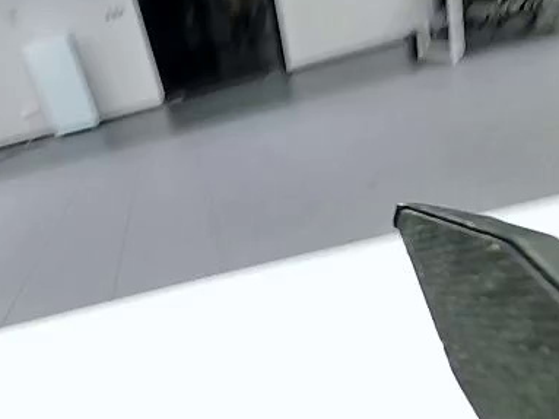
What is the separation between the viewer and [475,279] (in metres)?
0.078

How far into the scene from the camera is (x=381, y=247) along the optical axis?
1.505ft

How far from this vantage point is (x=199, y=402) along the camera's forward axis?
322 millimetres

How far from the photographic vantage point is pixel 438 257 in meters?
0.087

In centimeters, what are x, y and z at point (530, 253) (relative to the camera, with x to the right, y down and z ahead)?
(3.5, 0.6, 6.8)

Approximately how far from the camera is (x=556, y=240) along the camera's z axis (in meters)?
0.072

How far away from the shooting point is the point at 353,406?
29.8cm

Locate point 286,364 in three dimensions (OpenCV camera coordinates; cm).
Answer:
(0.5, 11.8, 34.0)

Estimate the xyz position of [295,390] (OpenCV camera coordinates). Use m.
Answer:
(0.011, 0.128, 0.317)

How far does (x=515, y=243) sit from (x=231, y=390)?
11.65 inches

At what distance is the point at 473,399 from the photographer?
3.22 inches

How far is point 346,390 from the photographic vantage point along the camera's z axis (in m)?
0.310

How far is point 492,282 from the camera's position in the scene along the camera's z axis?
7.4 centimetres
